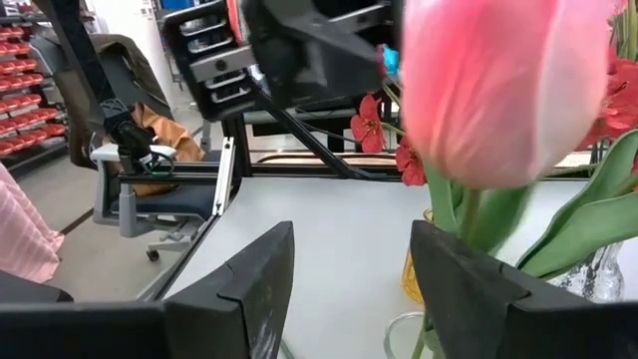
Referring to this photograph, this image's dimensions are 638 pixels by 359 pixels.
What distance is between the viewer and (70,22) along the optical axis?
567mm

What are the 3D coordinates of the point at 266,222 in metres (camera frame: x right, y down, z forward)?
(-0.095, 0.071, 0.545)

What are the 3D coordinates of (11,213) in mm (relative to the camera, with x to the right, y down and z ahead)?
(-1544, 163, 1579)

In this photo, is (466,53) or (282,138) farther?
(282,138)

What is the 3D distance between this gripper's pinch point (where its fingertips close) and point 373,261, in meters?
0.36

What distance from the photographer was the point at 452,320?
3.07 inches

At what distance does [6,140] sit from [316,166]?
11.398 ft

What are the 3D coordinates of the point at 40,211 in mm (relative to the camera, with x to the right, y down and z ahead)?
(-1996, 218, 2248)

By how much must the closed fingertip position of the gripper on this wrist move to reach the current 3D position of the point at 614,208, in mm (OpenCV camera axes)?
(105, -7, 17)

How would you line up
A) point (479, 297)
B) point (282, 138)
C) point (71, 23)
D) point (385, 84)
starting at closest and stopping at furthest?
point (479, 297), point (385, 84), point (71, 23), point (282, 138)

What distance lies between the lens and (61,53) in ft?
3.53

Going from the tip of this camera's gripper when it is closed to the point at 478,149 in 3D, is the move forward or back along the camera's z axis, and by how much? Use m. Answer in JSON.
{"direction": "back", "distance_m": 0.032}

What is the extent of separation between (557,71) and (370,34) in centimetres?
12.1

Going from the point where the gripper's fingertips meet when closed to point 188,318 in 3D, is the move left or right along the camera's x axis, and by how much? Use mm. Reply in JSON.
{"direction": "left", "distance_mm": 27}

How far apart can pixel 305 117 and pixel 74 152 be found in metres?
1.01

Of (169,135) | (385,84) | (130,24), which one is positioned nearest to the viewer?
(385,84)

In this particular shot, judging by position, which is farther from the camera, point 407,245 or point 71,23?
point 71,23

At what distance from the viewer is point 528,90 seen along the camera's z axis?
0.07 m

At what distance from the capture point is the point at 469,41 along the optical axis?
2.78 inches

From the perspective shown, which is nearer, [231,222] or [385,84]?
[385,84]

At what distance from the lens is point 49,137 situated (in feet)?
10.07

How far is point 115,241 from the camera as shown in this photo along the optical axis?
1.91 m

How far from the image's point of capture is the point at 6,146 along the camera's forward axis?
272.9 centimetres

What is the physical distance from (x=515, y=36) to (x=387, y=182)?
0.58m

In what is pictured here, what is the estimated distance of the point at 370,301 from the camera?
391mm

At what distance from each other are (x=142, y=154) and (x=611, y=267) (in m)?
0.79

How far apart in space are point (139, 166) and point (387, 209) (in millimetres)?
535
